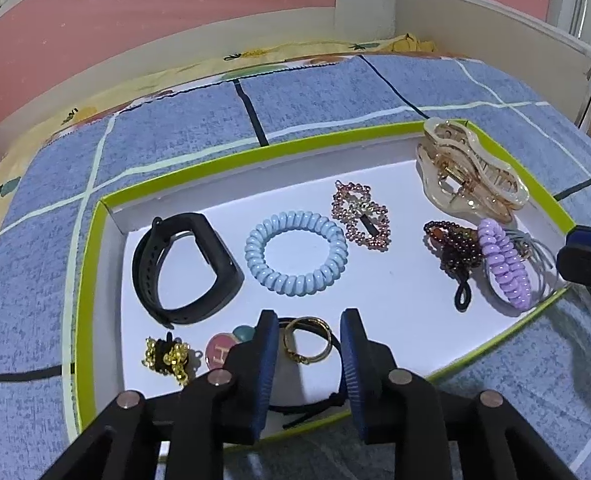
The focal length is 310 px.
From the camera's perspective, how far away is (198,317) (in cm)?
14.2

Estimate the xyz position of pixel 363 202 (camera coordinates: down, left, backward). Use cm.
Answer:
(-2.2, -4.0, -17.8)

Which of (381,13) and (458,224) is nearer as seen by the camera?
(458,224)

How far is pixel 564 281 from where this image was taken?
0.443 feet

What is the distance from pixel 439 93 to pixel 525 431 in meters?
0.35

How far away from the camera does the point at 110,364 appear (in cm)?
12.1

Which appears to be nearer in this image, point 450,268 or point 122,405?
point 122,405

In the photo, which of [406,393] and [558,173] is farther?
[558,173]

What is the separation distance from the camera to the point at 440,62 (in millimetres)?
354

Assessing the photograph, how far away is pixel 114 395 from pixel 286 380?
0.274 feet

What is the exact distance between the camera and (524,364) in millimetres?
116

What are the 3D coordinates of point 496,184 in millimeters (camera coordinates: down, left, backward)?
(-35, -125, -159)

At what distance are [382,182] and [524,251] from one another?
10.7 cm

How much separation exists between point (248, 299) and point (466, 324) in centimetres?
11.2

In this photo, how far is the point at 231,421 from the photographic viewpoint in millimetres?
64

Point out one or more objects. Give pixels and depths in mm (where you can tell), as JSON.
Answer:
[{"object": "tray", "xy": [92, 256], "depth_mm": 141}, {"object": "gold ring", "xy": [307, 338]}]

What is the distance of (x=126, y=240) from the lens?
18.2cm

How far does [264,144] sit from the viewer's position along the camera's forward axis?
9.45 inches
